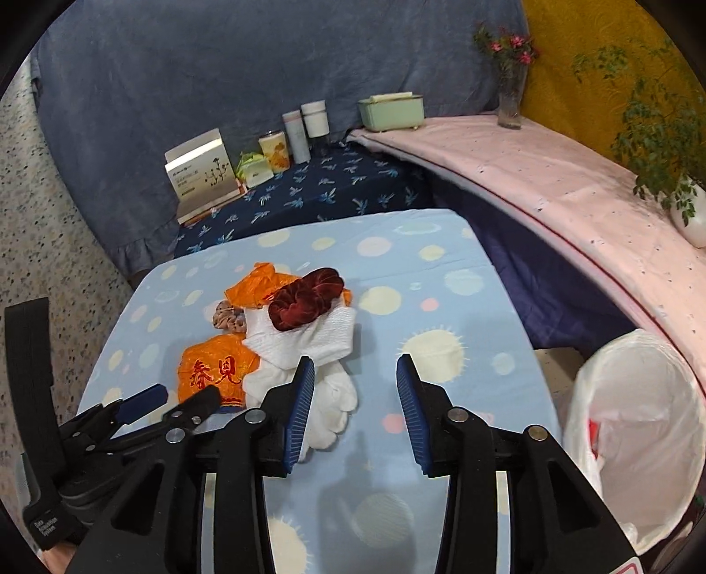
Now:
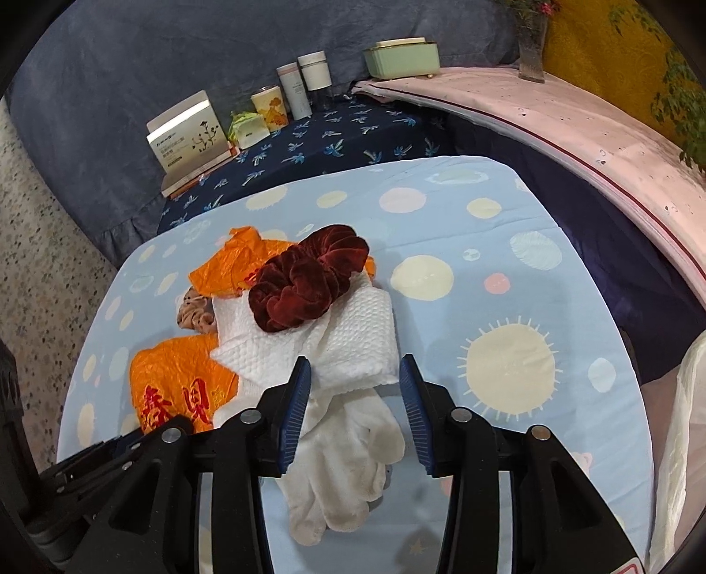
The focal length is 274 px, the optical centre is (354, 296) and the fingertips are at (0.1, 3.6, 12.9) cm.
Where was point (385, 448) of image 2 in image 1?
[347, 402]
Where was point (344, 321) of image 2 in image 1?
[325, 326]
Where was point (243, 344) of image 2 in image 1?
[263, 337]
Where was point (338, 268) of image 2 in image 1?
[324, 294]
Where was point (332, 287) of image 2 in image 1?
[320, 305]
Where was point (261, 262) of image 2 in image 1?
[275, 288]
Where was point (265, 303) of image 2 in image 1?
[279, 312]
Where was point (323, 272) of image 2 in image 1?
[315, 296]
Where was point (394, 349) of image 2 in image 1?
[356, 343]
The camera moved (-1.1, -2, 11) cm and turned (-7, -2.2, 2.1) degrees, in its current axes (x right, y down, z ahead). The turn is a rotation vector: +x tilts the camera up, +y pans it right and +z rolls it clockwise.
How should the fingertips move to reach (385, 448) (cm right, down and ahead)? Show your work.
In image 1: (347, 402)
Lens distortion: too large to triangulate
Estimated depth ≈ 13.0 cm
Right of the camera ≈ 1.7 cm
Down from the camera ≈ 8.1 cm
From the fingertips = (right, down, depth) - fingertips = (1.7, 8.1, 13.0) - (0.1, 3.6, 12.9) = (1.6, 4.5, 0.1) cm
Between the fingers? no
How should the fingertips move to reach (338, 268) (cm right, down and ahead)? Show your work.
In image 1: (324, 294)
Lens distortion: too large to triangulate
Estimated depth ≈ 15.1 cm
Right of the camera = (x - centre x) × depth / focal length = (338 - 354) × 15.1 / 274 = -0.9 cm
Down from the camera = (y - centre y) × depth / focal length = (268 - 296) × 15.1 / 274 = -1.5 cm
From the fingertips = (right, down, depth) - fingertips = (-0.9, -1.5, 15.1) - (0.1, 3.6, 12.9) = (-1.0, -5.1, 2.2) cm
Between the fingers? no
